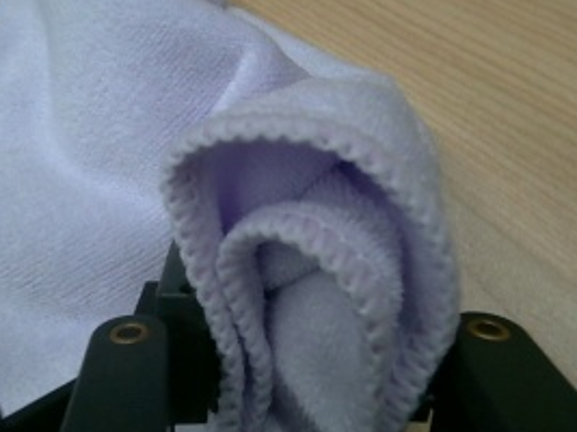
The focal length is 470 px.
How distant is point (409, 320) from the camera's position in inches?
2.77

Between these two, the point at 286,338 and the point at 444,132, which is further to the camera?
the point at 444,132

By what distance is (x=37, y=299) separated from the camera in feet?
0.390

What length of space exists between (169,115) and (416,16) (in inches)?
3.51

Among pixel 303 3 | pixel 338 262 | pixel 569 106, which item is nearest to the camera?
pixel 338 262

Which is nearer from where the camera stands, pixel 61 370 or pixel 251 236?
pixel 251 236

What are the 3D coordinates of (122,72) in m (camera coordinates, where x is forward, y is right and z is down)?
(0.133, -0.049, -0.042)

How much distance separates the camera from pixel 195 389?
0.074m

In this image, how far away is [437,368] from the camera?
73mm

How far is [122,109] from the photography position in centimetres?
12.5

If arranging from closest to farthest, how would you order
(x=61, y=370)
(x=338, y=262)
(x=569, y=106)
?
(x=338, y=262) < (x=61, y=370) < (x=569, y=106)

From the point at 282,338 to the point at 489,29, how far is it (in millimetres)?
124

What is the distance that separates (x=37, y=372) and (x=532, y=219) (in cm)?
12.5

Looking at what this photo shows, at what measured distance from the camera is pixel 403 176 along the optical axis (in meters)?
0.061

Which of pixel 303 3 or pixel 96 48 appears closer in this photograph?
pixel 96 48

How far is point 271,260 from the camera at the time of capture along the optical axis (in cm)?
7.3

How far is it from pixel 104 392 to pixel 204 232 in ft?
0.082

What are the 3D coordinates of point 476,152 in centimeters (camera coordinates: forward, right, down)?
(13.2, 5.0, -1.7)

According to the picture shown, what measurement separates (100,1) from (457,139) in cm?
10.8

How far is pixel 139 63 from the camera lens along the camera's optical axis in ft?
0.436

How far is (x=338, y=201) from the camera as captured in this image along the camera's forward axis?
6.8 centimetres

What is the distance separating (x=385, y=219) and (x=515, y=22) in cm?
11.6

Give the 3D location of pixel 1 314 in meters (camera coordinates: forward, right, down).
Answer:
(0.119, -0.078, 0.027)
